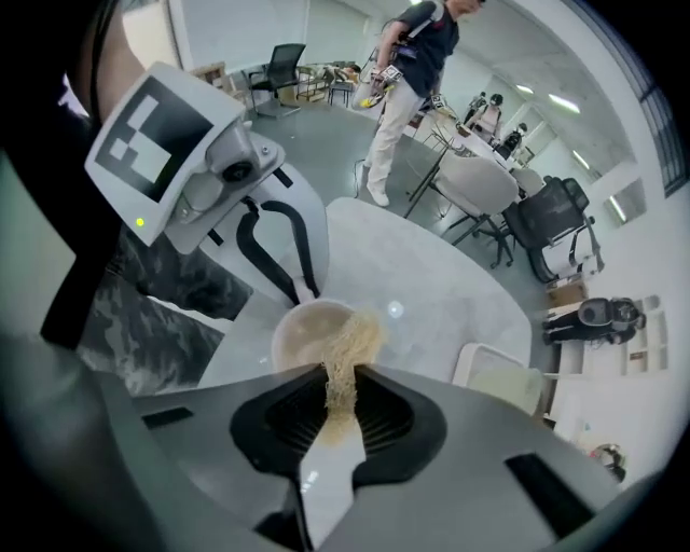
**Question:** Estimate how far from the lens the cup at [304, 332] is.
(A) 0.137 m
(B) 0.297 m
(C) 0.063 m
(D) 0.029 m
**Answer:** A

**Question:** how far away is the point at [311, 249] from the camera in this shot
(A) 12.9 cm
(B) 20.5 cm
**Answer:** A

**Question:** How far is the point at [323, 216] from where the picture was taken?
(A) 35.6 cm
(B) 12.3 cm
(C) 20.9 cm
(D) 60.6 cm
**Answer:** B

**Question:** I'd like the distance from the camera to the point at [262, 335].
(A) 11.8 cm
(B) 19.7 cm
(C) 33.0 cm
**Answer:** B

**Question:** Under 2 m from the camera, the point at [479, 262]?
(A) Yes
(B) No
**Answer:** A

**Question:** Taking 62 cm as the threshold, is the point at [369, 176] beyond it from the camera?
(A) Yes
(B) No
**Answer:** A

